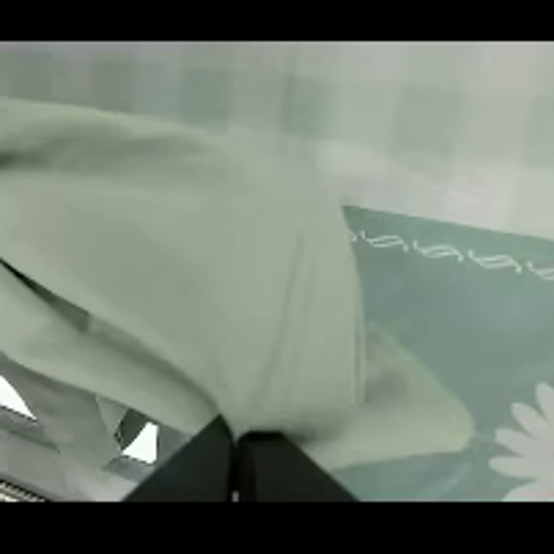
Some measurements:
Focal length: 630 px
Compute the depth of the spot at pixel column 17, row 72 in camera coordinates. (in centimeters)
Roughly 51.3 cm.
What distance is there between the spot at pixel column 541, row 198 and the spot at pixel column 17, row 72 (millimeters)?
Roughly 409 mm.
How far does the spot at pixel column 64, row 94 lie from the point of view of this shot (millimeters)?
Roughly 502 mm.
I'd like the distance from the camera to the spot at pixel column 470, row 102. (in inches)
Roughly 16.0 in.
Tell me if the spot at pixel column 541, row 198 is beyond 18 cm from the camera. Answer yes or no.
Yes.
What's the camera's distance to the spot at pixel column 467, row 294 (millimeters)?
Roughly 423 mm.
